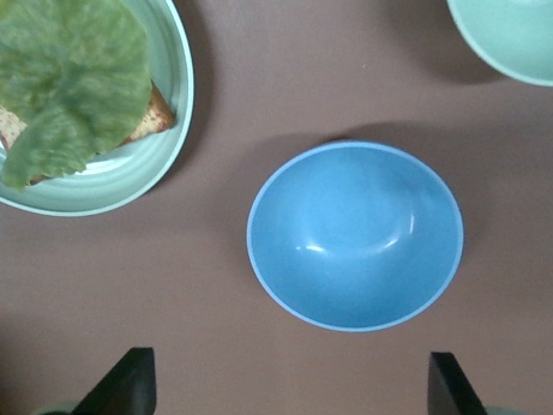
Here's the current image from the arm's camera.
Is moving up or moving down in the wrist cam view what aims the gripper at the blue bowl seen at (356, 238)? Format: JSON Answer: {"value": "up"}
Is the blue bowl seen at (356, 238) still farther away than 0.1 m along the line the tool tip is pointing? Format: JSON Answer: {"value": true}
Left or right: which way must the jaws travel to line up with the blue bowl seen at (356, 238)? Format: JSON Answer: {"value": "right"}
